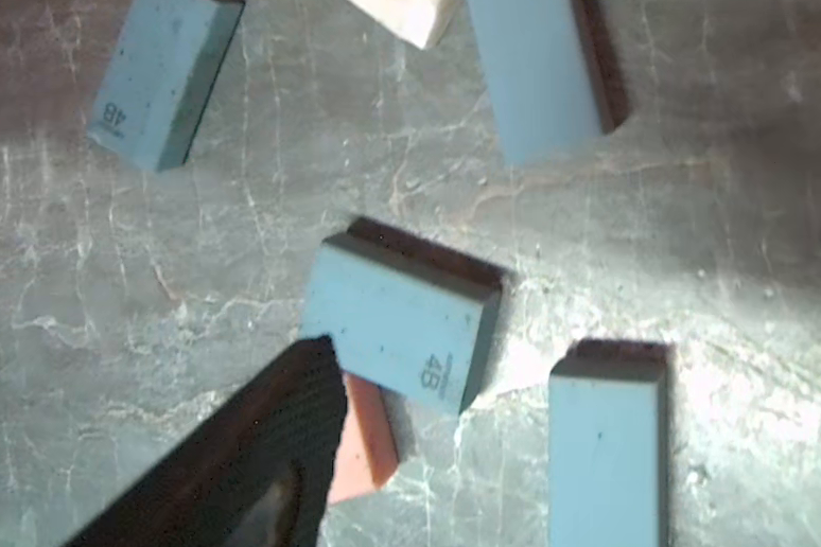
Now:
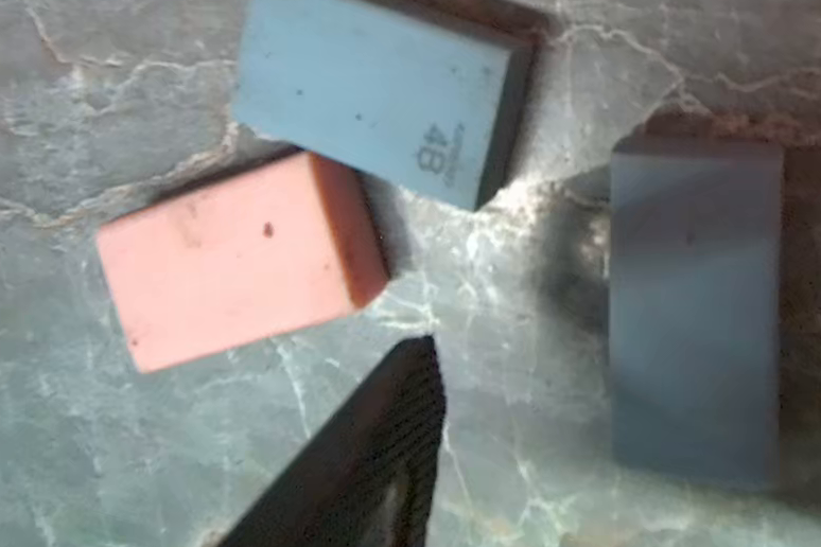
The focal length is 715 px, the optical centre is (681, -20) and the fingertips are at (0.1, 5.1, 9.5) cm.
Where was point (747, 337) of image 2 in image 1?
[640, 505]
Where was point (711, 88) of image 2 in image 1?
[618, 323]
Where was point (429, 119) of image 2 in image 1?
[429, 350]
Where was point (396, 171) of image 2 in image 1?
[406, 386]
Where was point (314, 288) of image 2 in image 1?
[348, 472]
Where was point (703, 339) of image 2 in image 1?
[611, 507]
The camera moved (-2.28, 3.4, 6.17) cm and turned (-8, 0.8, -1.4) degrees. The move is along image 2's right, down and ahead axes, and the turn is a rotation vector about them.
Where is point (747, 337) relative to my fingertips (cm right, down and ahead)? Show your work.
Same point in image 1: (640, 505)
Lens distortion: small
With the camera's turn undone = (640, 505) rotated by (8, -0.8, 1.4) degrees = (623, 364)
Disparity in x = 623 - 747 = -124 px
Pixels from centre = 623 - 681 = -58 px
Depth = (focal length * move right - pixels from centre * move ahead) / disparity = (715 * (-2.28) - (-58) * 6.17) / (-124) = (-1630.2 - (-357.86)) / (-124) = -1272.34 / (-124) = 10.3 cm
Right of the camera ~ 0.9 cm
Down from the camera ~ 4.8 cm
Offset = (right, down, depth) - fingertips = (0.9, 4.8, 10.3) - (0.1, 5.1, 9.5) = (0.8, -0.3, 0.8) cm
Would the fingertips close on that exact spot? maybe
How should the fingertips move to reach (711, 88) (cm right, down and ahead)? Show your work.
Same point in image 1: (618, 323)
Lens distortion: small, but non-square pixels can throw off triangulation
Estimated depth ~ 11.0 cm
Right of the camera ~ 0.5 cm
Down from the camera ~ 1.5 cm
Offset = (right, down, depth) - fingertips = (0.5, 1.5, 11.0) - (0.1, 5.1, 9.5) = (0.4, -3.6, 1.5) cm
Would the fingertips close on that exact spot? no
